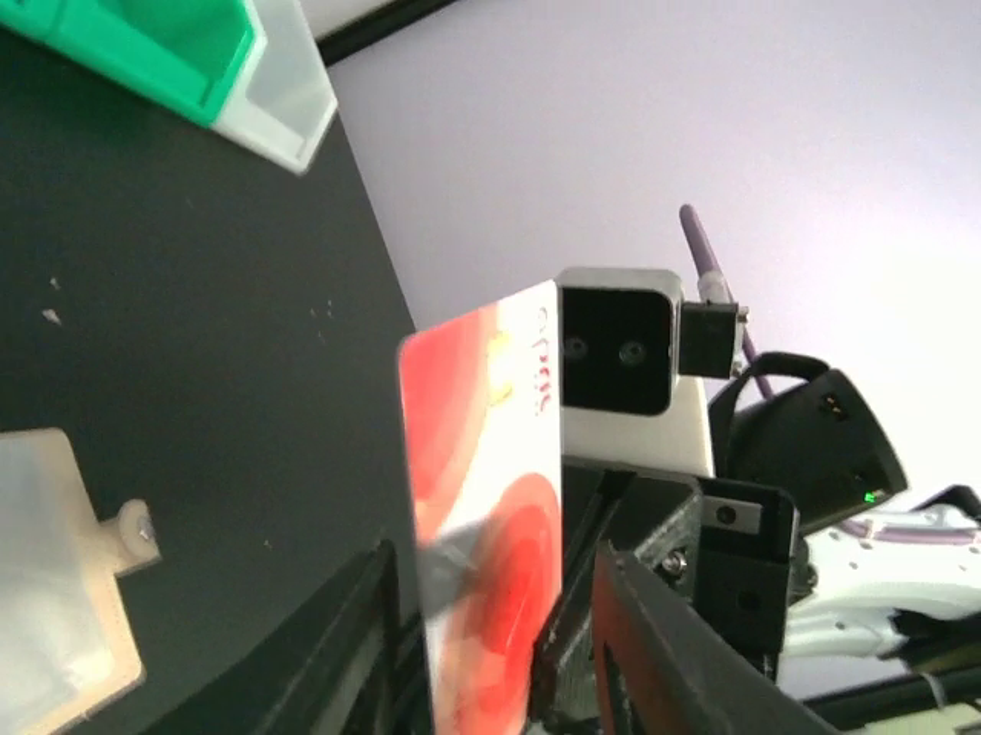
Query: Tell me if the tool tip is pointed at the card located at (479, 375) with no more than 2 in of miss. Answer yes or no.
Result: yes
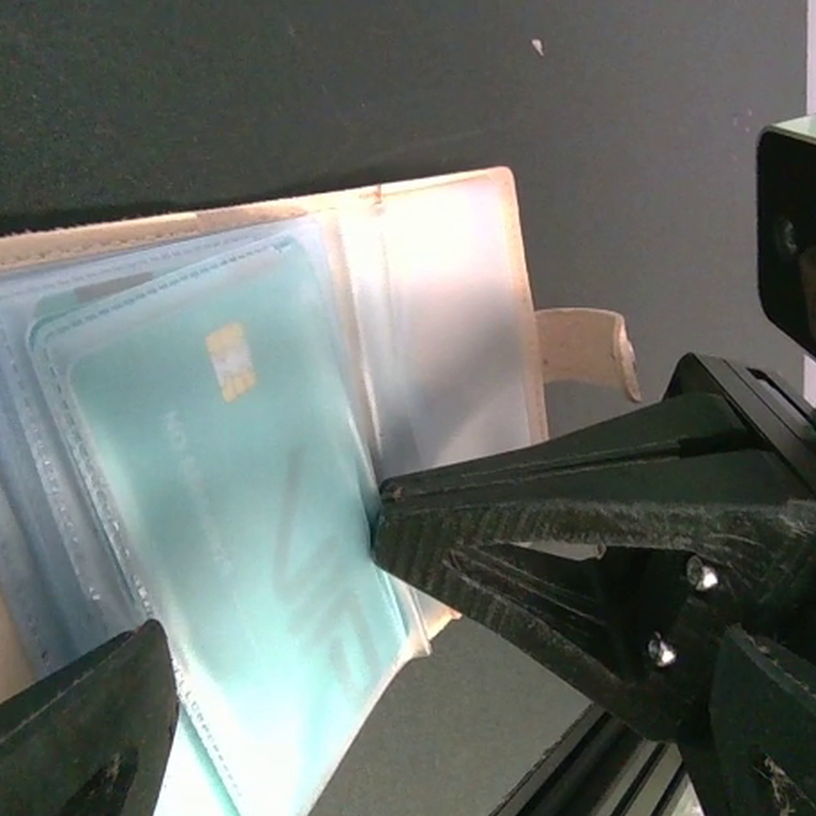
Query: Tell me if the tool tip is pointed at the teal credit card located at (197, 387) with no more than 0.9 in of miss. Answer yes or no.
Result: no
